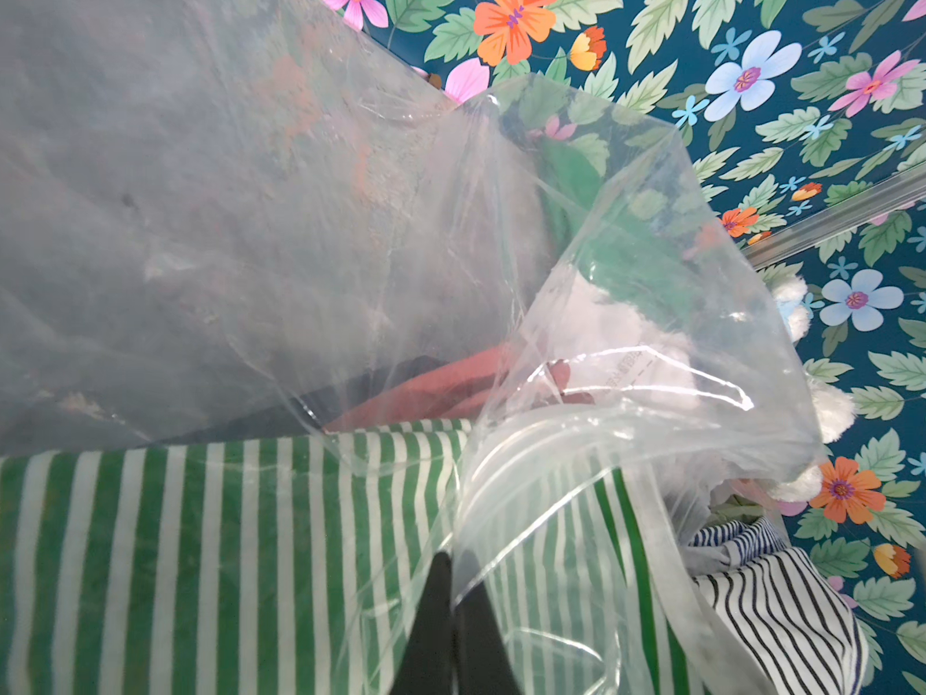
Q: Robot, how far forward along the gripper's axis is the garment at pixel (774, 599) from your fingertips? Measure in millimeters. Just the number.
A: 137
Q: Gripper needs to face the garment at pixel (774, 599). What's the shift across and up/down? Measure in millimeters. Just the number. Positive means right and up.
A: +261, -233
